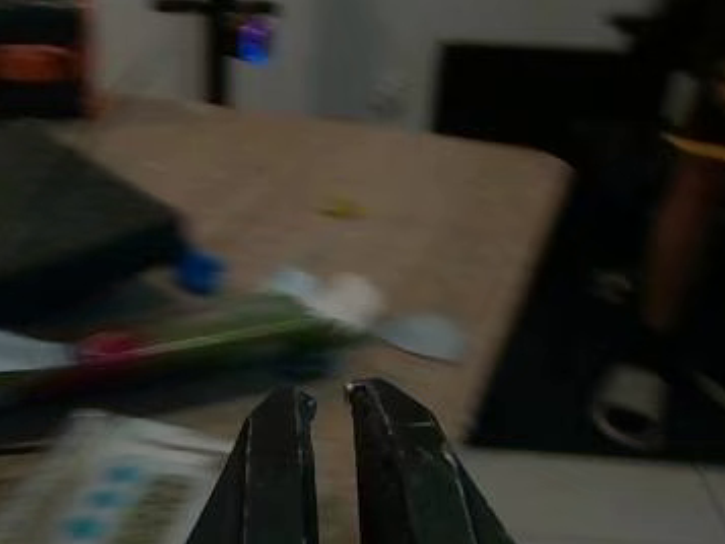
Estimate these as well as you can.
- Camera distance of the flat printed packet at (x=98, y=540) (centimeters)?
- about 20.9 cm
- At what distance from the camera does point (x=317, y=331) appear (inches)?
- about 11.9 in
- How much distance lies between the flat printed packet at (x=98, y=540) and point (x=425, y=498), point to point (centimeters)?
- about 15.9 cm
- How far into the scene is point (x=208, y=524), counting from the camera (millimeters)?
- about 81 mm
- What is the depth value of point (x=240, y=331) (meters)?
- about 0.289 m
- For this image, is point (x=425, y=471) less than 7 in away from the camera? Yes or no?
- yes
